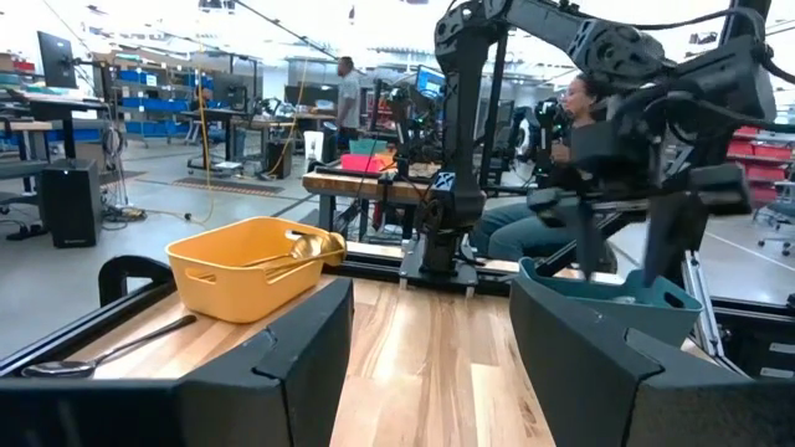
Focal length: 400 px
How far forward is the black spoon located at (70,368), measured from the fingertips along where the gripper points?
=> 21.5 centimetres more.
Looking at the image, how far left or right of the fingertips is the black spoon located at (70,368)?
=> It comes to 32.8 centimetres left.
Per the end effector's camera, does it need to go up or down to point at the black spoon located at (70,368)?
=> Down in the wrist-cam view.
